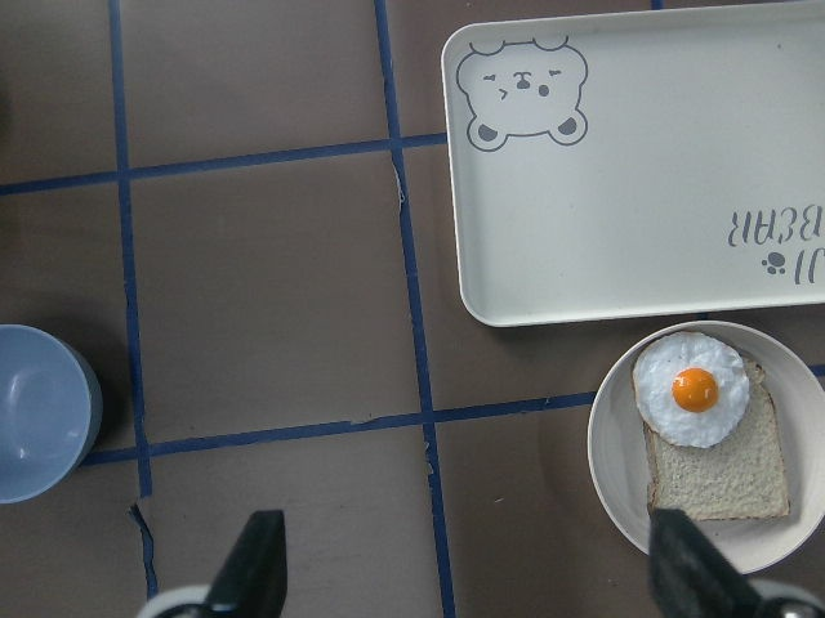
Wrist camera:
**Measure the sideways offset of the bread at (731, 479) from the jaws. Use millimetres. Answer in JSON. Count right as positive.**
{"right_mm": 238}

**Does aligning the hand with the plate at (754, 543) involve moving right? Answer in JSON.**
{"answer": true}

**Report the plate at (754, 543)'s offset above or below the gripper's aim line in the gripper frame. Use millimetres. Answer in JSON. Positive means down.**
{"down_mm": 161}

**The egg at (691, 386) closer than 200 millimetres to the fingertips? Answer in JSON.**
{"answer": false}

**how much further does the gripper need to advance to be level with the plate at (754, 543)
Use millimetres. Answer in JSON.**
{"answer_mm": 298}

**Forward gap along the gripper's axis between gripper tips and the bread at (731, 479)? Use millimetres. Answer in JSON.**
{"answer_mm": 302}

